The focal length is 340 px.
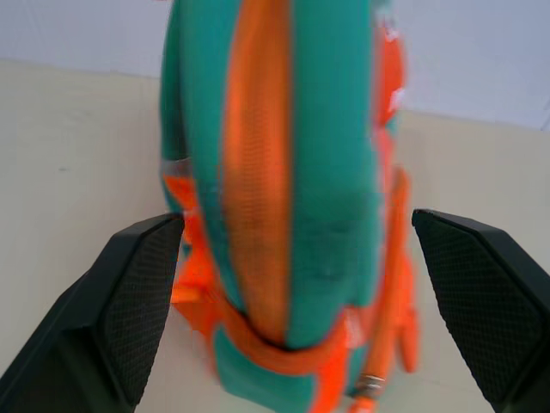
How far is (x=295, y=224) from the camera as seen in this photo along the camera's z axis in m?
0.087

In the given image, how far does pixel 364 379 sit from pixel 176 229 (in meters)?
0.137

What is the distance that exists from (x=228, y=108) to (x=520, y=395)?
8.7 centimetres

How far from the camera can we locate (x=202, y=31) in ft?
0.281

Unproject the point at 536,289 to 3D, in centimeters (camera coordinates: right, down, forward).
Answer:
(4.9, 1.5, 6.1)

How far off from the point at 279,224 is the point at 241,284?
0.92 inches

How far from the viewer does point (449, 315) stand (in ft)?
0.282

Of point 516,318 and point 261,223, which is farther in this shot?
point 261,223

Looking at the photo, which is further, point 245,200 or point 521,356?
point 245,200

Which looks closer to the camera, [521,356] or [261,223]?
[521,356]

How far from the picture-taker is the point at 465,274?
3.00 inches

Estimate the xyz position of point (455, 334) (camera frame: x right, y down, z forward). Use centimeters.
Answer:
(4.7, 3.2, 8.4)

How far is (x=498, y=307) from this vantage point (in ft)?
0.217

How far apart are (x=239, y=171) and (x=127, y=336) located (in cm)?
4.4

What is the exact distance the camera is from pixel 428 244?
94 mm

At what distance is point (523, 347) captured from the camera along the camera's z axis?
0.060 meters

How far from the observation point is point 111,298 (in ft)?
0.197

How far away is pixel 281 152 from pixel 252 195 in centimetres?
1.3

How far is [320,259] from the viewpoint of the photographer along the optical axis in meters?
0.091

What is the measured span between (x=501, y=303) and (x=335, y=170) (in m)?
0.044

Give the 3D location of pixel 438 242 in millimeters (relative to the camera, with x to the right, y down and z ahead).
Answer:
(45, 10, 89)
